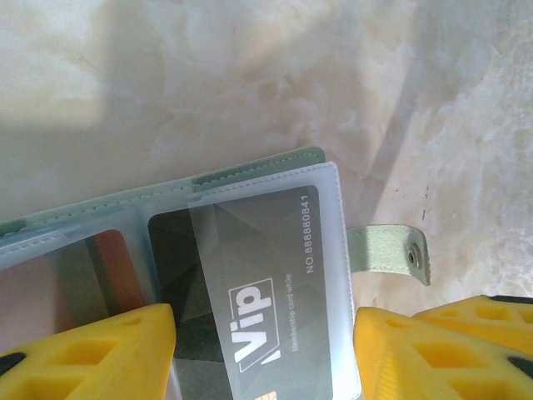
The straight-line distance between the gripper tips and the dark grey VIP card @ (260, 242) is 23mm.
Right now, the green snap strap is 87mm from the gripper tips.
